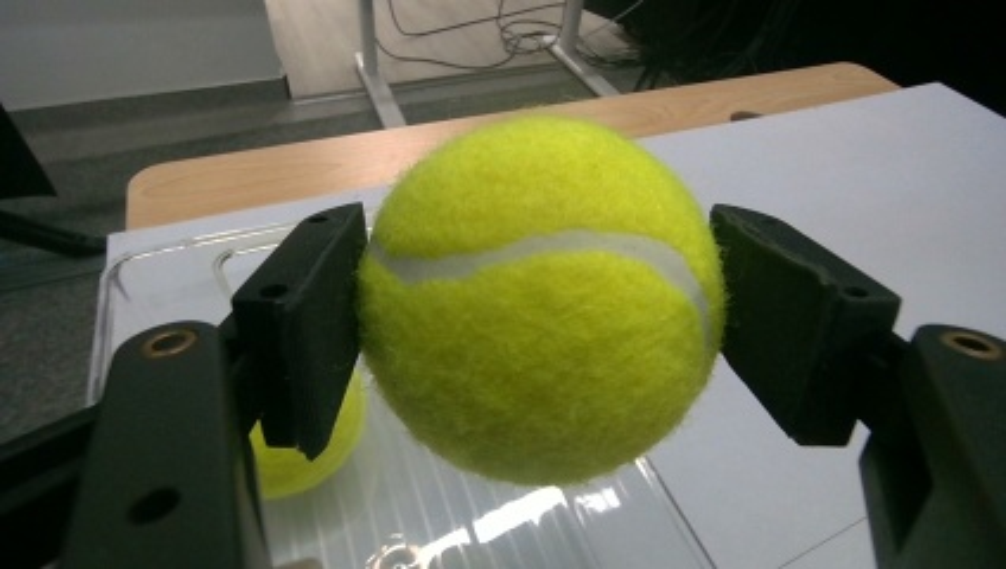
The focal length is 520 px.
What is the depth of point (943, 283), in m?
0.351
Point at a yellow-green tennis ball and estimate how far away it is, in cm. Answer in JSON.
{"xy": [542, 278], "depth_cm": 7.9}
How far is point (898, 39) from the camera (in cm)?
119.9
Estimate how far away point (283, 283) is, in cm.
7.9
